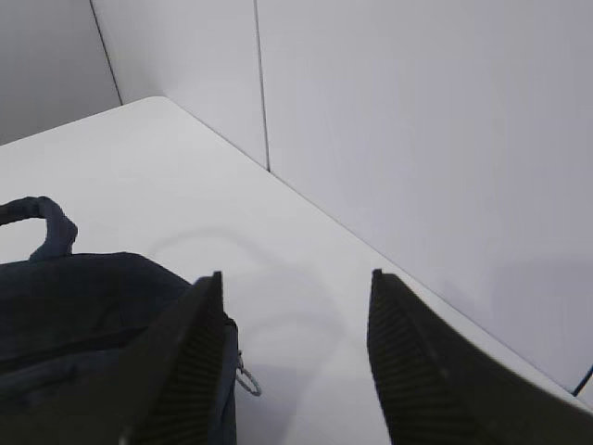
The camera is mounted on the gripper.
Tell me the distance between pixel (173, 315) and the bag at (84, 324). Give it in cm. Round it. Somewhere around 16 cm.
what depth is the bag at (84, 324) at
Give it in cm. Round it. Depth: 23 cm.
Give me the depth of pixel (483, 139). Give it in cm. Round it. Close to 32 cm.
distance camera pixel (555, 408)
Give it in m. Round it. 0.06 m from the camera.
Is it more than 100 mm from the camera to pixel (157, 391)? No
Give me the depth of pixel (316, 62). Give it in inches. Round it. Depth: 17 in.
